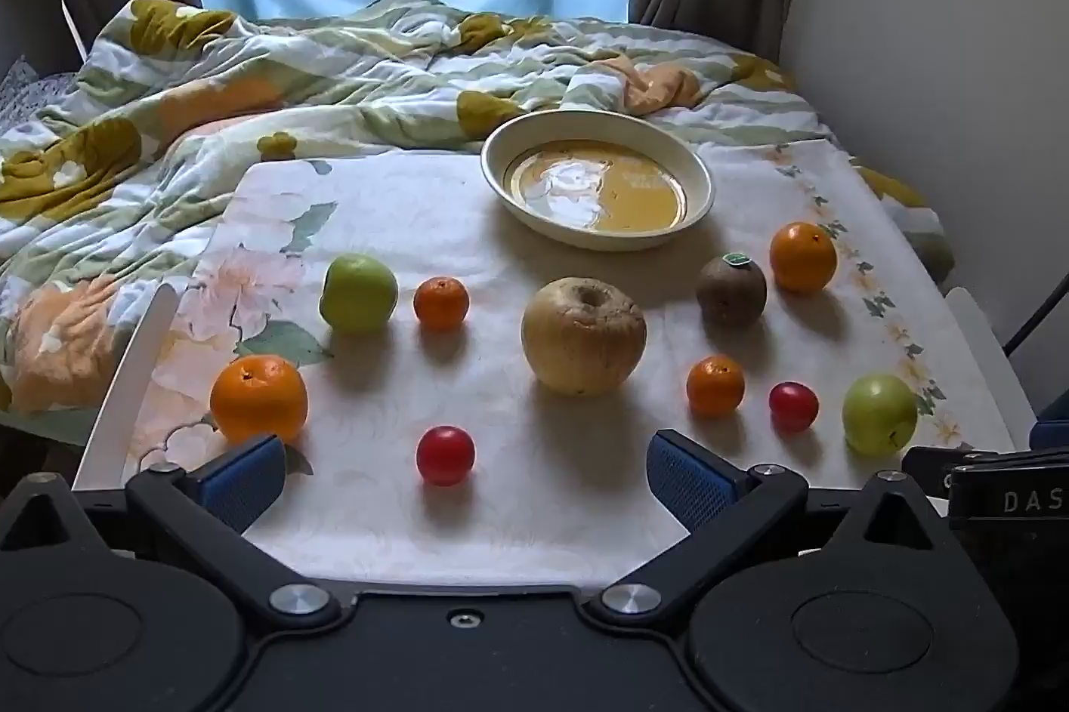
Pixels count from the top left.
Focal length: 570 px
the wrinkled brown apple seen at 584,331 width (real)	6.9 cm
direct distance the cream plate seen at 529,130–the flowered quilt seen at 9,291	78.1 cm
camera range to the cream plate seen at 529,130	50.0 cm
